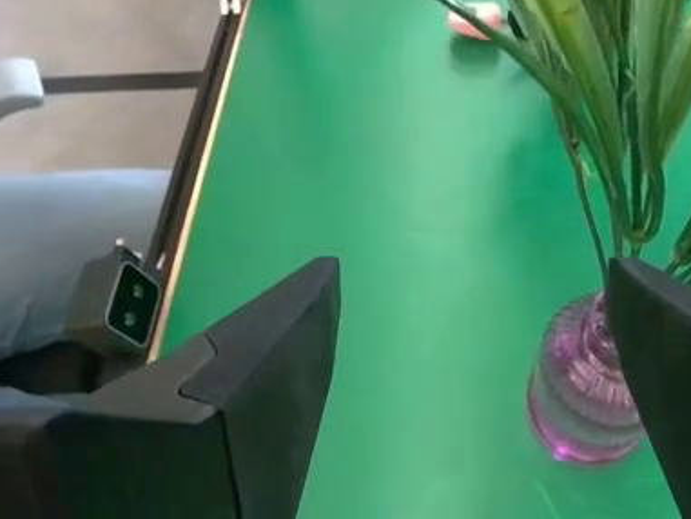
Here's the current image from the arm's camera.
Before grasping the pink vase, what lateral and vertical alignment move is needed?
right: 5.4 cm; down: 12.3 cm

Would the pink vase remain out ahead of the end effector after it moves 6 cm forward? Yes or no?
yes

